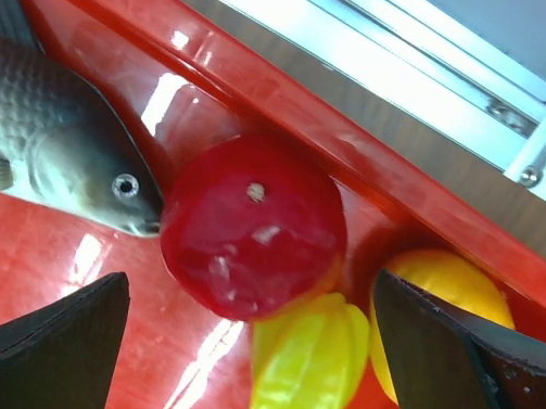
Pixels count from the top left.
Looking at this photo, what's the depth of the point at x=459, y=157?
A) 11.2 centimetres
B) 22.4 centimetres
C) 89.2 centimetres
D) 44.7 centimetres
B) 22.4 centimetres
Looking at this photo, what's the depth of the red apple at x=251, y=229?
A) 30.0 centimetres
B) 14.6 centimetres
B) 14.6 centimetres
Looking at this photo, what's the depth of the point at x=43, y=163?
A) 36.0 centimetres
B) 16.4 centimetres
B) 16.4 centimetres
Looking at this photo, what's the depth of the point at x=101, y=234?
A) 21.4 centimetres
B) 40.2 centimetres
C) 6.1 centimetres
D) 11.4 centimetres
A) 21.4 centimetres
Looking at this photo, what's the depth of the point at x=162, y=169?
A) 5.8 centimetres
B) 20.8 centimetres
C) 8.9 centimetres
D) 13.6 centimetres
B) 20.8 centimetres
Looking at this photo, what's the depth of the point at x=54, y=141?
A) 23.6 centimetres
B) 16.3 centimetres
B) 16.3 centimetres
